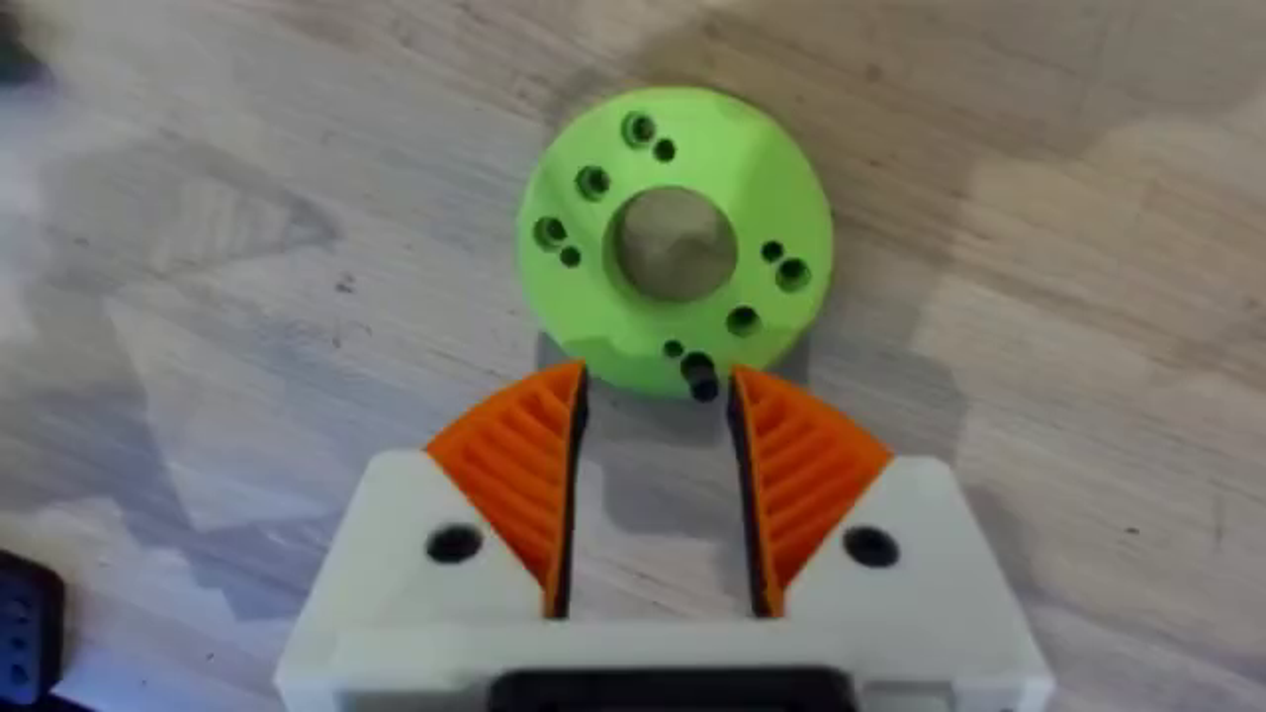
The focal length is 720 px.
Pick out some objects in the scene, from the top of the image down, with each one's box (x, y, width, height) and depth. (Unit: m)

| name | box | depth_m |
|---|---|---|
| green disc with holes | [518, 87, 315, 313] | 0.194 |
| black plastic part | [680, 352, 40, 49] | 0.218 |

